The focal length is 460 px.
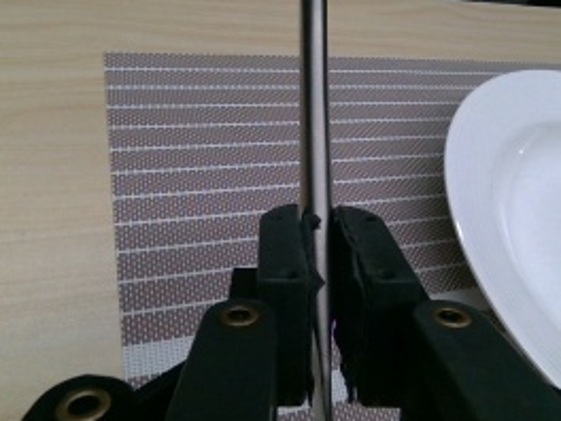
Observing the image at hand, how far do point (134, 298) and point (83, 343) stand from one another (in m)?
0.023

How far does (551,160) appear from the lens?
0.253 meters

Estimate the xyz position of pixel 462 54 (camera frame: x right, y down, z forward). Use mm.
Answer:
(122, -105, 312)

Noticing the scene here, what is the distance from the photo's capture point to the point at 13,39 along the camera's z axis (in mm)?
227

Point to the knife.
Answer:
(315, 105)

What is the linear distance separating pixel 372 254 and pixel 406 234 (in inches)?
5.57

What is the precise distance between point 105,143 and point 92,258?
0.057 meters

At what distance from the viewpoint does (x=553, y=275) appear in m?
0.217

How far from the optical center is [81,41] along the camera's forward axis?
0.238m

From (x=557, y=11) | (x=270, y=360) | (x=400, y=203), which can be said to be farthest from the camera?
(x=557, y=11)

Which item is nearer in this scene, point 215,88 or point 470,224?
point 470,224

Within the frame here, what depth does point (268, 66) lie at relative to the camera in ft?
0.850

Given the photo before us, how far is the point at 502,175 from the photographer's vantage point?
0.228 meters

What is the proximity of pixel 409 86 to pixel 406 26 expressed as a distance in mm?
61

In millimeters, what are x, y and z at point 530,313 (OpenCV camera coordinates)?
(97, 40, 177)

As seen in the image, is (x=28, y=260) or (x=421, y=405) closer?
(x=421, y=405)

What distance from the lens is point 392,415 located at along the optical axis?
0.565 feet

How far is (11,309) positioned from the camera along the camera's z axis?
16.1 cm
